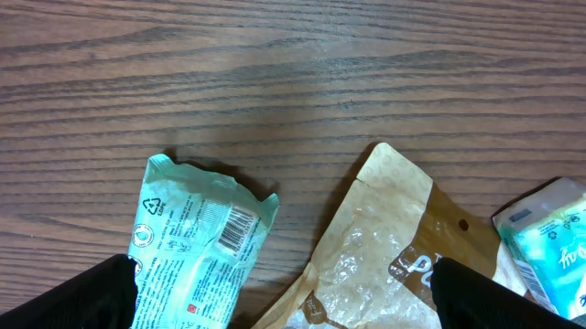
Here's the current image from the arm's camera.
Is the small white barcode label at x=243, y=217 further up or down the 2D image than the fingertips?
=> The small white barcode label at x=243, y=217 is further up in the 2D image.
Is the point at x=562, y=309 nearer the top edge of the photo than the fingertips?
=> No.
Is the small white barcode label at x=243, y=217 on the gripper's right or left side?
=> I'd say left.
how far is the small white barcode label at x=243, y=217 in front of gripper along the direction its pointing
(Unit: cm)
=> 6.8 cm along the approach axis.
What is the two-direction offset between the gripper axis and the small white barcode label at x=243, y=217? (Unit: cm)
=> It's 2.7 cm to the left and 2.7 cm down in the gripper's frame.
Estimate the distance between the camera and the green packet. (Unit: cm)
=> Close to 16.6 cm.
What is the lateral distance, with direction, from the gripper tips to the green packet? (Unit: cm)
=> Approximately 4.9 cm to the left.
